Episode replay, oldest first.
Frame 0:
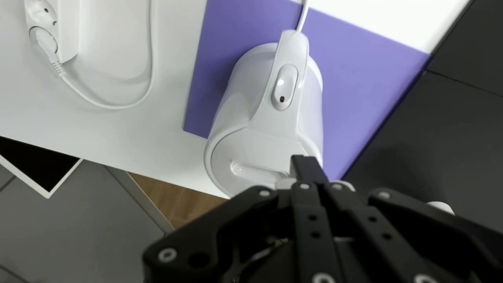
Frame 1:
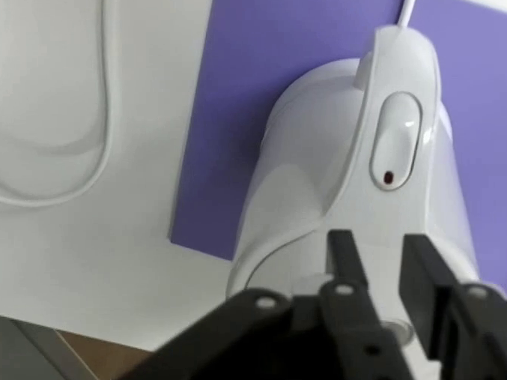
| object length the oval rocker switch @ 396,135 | 39 millimeters. |
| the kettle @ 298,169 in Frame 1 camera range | 274 millimeters. |
